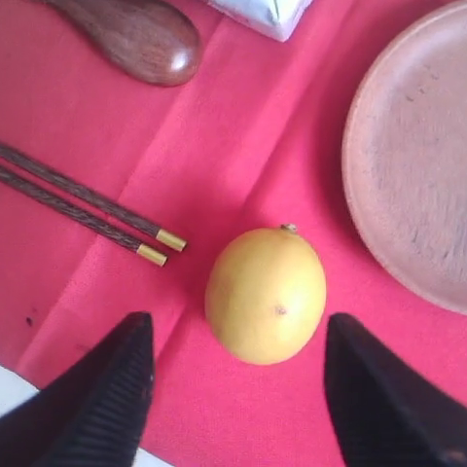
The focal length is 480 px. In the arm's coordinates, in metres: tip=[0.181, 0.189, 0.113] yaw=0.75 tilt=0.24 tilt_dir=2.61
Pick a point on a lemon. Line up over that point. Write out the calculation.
Lemon: pixel (266, 295)
Where the gripper would land: (251, 274)
Offset right in the image: about 0.007 m
Offset up in the image: about -0.008 m
Image right, in the arm's axes = (cos(yaw), sin(yaw)) = (cos(0.75), sin(0.75)) = (0.732, 0.682)
Image up, in the arm's axes = (-sin(yaw), cos(yaw)) = (-0.682, 0.732)
Move = offset right * image right + offset up * image up = 0.007 * (0.732, 0.682) + (-0.008) * (-0.682, 0.732) = (0.011, -0.001) m
New position = tip + move = (0.181, 0.189) + (0.011, -0.001) = (0.192, 0.188) m
Length of the move = sqrt(0.011^2 + (-0.001)^2) = 0.011 m
Lined up already (within 0.02 m)? 0.011 < 0.02, so yes
